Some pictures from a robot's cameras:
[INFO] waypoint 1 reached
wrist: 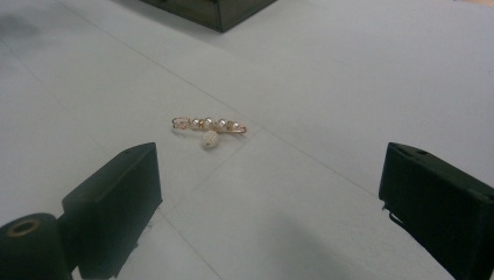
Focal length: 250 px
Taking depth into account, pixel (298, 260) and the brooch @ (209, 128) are 10.7 centimeters apart.
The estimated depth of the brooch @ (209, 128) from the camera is 18.9 centimeters.
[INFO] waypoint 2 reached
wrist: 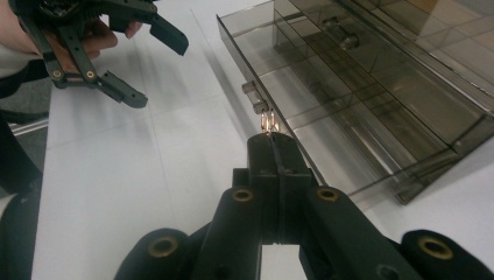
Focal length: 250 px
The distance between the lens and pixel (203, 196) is 21.2 centimeters.
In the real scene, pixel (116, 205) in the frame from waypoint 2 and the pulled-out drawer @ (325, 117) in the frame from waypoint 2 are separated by 20.8 centimeters, point to point.
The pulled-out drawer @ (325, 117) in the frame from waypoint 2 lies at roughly 25.3 centimeters from the camera.
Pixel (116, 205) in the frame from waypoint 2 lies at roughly 21.4 centimeters from the camera.
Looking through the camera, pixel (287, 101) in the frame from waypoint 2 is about 27.0 centimeters away.
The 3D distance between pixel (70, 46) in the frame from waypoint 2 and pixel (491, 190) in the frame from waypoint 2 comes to 35.7 centimeters.
